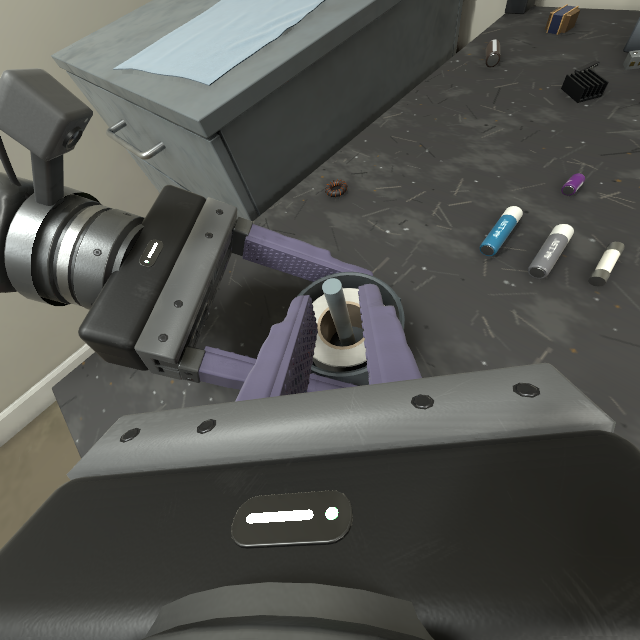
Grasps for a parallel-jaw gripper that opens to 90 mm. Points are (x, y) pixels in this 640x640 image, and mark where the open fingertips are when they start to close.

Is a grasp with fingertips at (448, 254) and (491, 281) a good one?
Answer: No

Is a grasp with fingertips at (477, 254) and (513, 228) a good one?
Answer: No

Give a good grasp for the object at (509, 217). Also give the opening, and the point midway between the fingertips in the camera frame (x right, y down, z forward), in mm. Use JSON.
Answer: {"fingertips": [[479, 226], [522, 241]], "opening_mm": 36, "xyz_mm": [155, -74, 263]}

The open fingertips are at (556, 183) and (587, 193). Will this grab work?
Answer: Yes

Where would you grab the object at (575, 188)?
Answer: [[552, 181], [593, 194]]

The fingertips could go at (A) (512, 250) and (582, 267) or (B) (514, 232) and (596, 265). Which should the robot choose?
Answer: A

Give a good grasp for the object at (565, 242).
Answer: [[524, 245], [574, 263]]

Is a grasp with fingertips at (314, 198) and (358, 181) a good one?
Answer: Yes

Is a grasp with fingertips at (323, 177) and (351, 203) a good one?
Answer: Yes

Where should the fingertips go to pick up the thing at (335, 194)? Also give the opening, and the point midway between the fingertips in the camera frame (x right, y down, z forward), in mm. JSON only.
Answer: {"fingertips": [[316, 195], [357, 185]], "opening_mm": 46, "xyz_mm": [19, -143, 338]}

